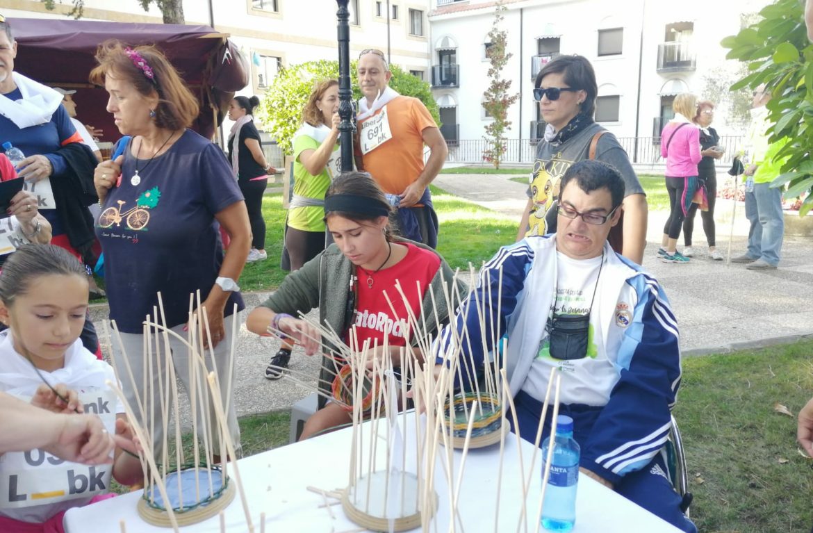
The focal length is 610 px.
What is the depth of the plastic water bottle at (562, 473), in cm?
121.2
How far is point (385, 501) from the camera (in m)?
1.222
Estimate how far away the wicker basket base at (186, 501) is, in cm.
121.8
